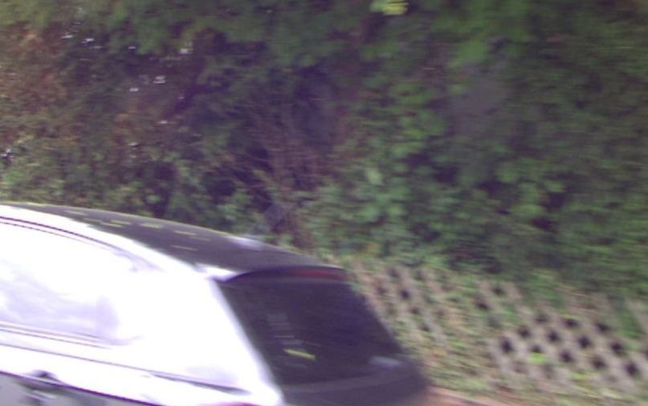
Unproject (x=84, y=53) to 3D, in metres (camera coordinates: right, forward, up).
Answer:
(-2.22, 7.17, 1.33)

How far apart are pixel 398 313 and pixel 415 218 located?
2.28ft

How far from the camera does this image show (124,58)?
697cm

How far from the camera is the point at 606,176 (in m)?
5.35

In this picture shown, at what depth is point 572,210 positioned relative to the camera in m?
5.43

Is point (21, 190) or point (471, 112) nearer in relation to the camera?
point (21, 190)

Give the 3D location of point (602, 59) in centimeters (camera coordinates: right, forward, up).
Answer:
(173, 520, 86)

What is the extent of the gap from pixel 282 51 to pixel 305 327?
3018mm

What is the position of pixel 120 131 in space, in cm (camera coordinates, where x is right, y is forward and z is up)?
(-185, 703, 62)

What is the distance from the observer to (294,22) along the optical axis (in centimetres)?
601

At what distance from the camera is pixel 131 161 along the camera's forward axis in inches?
284

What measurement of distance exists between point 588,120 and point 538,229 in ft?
3.46

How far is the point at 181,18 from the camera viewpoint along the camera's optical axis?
20.4ft

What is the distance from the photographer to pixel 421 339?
5.78 m

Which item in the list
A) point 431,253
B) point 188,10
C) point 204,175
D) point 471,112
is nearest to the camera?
point 431,253

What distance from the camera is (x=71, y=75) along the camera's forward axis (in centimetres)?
738

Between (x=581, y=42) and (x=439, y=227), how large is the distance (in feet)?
4.98

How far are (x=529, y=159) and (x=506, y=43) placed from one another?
933 mm

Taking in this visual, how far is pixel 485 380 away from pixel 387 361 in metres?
0.72

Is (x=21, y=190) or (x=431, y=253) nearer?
(x=431, y=253)

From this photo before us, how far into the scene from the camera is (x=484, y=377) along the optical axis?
560cm

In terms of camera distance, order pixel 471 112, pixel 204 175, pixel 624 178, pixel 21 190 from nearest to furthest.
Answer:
pixel 624 178
pixel 204 175
pixel 21 190
pixel 471 112
